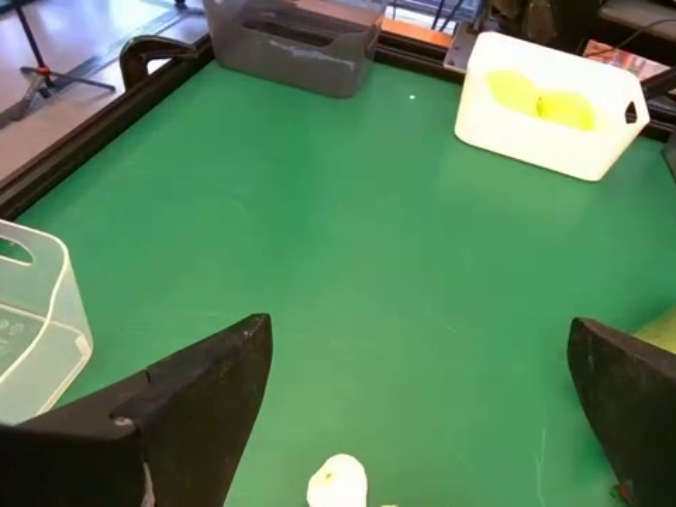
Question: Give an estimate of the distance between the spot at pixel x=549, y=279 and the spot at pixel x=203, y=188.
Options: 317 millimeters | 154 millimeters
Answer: 317 millimeters

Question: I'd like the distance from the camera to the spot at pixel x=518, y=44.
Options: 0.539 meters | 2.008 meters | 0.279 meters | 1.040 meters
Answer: 0.539 meters

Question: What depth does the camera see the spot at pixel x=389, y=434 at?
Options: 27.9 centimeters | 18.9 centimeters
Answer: 27.9 centimeters

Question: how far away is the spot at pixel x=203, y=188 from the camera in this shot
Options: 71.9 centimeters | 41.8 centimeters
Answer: 41.8 centimeters

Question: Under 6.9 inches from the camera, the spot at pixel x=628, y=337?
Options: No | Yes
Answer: Yes

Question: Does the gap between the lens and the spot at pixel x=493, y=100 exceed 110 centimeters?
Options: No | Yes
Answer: No

